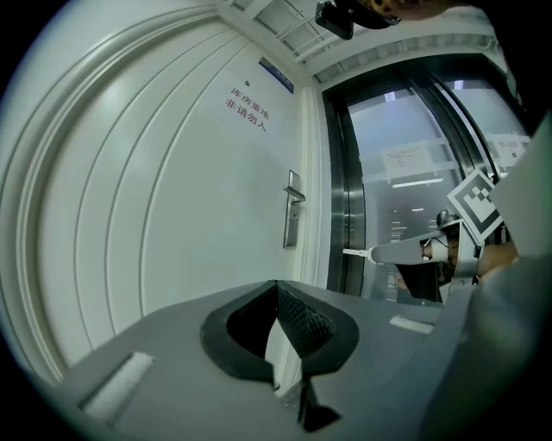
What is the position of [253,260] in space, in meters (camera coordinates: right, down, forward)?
(-0.068, 0.122, 0.375)

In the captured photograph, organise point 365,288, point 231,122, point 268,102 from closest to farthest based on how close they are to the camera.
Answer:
point 231,122 < point 268,102 < point 365,288

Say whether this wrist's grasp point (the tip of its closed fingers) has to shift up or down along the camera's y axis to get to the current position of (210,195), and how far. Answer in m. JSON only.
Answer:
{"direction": "up", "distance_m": 0.114}

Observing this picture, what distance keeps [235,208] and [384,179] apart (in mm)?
875

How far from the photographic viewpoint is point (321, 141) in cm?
72.8

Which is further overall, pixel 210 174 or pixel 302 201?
pixel 302 201

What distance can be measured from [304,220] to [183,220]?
0.439 m

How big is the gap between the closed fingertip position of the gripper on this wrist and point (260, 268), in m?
0.305

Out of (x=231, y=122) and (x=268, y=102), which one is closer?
(x=231, y=122)

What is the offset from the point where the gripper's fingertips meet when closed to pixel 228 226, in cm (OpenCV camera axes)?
(-13.2, -3.5, 21.6)

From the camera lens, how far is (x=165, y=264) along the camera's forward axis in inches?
8.43

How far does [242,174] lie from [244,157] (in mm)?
59

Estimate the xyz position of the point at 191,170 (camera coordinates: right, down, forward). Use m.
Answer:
(-0.198, -0.114, 0.262)

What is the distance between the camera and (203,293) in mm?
265

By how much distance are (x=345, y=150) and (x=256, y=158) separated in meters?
0.807

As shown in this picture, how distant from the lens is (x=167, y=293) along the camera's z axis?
20.8 centimetres

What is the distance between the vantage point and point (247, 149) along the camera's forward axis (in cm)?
38.2

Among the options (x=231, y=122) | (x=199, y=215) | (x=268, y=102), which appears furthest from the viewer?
(x=268, y=102)

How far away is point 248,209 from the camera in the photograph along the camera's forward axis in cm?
37.6

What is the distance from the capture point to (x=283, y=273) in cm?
46.7

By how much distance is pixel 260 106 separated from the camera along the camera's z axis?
1.399 ft

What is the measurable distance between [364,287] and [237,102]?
3.565 feet

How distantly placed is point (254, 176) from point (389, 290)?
0.891 metres

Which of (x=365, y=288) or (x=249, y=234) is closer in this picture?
(x=249, y=234)

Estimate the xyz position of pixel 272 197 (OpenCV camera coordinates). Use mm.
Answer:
(-10, -78, 451)

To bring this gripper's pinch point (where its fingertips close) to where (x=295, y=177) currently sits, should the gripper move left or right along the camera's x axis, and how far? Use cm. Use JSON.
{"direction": "right", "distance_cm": 7.7}

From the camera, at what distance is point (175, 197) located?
23.8 cm
